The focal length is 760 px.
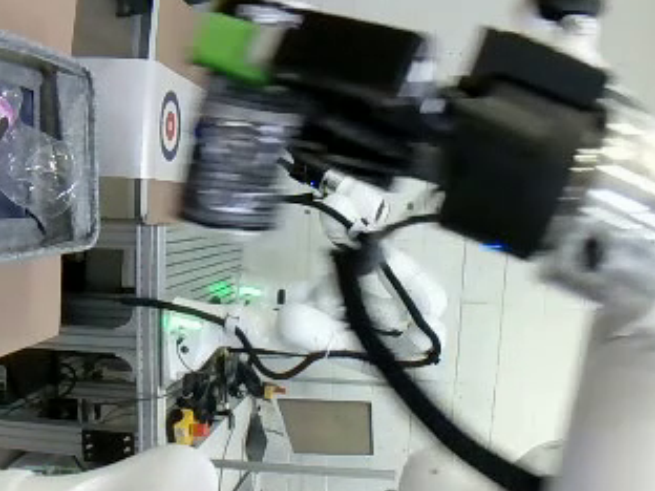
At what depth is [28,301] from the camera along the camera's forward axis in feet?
2.947

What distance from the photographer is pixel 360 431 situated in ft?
9.007

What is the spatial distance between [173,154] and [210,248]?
0.478 metres

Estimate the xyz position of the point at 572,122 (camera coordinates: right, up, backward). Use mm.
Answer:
(99, 52, -300)

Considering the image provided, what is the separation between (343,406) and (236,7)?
251.2 cm

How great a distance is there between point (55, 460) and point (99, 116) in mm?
1137

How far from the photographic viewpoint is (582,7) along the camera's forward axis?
34.2 centimetres

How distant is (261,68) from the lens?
0.304 metres

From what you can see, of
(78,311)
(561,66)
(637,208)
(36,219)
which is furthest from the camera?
(78,311)

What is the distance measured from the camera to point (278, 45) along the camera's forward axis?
301 mm

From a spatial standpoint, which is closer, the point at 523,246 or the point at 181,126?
the point at 523,246

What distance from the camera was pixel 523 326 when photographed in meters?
3.387

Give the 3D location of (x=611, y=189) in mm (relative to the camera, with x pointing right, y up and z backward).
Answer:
(113, 24, -291)

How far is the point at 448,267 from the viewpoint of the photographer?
339.7cm

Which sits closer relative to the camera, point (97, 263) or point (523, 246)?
point (523, 246)

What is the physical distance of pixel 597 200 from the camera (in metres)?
0.292

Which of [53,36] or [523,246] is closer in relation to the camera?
[523,246]

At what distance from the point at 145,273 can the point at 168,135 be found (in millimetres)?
363

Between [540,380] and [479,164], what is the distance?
10.807 ft

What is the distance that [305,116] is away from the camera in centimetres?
31.8

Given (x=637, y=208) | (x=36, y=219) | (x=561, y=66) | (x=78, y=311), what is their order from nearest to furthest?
(x=637, y=208) < (x=561, y=66) < (x=36, y=219) < (x=78, y=311)

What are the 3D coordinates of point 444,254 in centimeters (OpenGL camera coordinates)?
(52.0, -3.8, -339.1)

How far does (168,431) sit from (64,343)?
0.365 meters
